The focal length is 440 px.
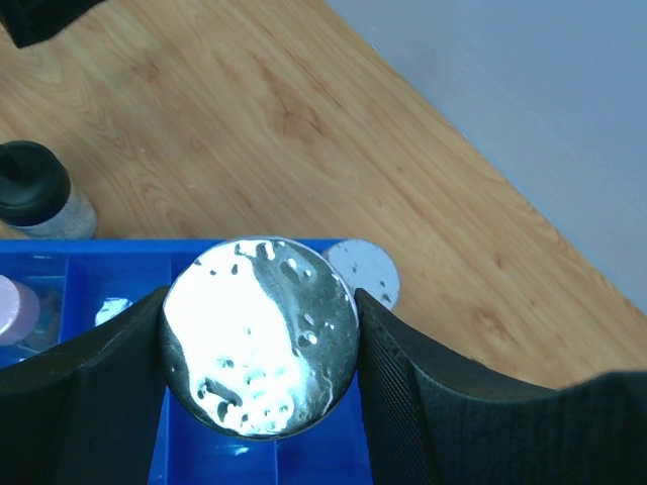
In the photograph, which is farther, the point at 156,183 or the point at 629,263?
the point at 629,263

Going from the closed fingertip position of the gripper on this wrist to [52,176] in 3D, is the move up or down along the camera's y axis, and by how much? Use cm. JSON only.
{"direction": "up", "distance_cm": 6.8}

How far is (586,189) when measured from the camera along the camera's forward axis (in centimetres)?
47.8

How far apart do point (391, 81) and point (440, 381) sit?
52.4cm

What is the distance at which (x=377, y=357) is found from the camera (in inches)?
4.21

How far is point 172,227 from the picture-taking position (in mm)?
425

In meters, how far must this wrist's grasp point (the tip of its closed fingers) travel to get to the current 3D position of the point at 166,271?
0.266

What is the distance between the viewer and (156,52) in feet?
1.568

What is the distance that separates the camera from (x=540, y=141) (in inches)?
18.88

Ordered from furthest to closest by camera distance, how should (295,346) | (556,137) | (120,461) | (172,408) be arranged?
(556,137), (172,408), (295,346), (120,461)

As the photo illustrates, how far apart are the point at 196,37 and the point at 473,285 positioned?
1.389ft

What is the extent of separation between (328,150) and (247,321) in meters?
0.398

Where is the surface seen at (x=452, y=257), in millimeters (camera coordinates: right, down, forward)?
(139, 16, 492)

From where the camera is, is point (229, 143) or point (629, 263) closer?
point (229, 143)

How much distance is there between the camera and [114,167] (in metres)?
0.428

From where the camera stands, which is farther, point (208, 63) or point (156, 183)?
point (208, 63)

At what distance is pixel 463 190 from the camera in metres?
0.521

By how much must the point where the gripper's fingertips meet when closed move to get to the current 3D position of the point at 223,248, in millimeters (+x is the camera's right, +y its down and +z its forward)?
(-8, -17, -23)

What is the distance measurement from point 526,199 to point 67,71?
54.3cm

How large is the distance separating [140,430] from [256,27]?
51.8 centimetres

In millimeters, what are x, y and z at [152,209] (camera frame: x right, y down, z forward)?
(-174, -33, 425)

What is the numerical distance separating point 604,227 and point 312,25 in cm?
40.6

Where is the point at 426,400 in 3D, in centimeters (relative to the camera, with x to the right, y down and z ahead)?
(1.6, 2.5, 7.2)

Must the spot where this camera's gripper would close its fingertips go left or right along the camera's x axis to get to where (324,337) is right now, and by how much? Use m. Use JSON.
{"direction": "right", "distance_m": 0.021}

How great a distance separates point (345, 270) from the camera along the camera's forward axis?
289 millimetres

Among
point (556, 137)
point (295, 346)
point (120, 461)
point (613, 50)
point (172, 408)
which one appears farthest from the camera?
point (556, 137)

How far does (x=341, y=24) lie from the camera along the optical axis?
55.2cm
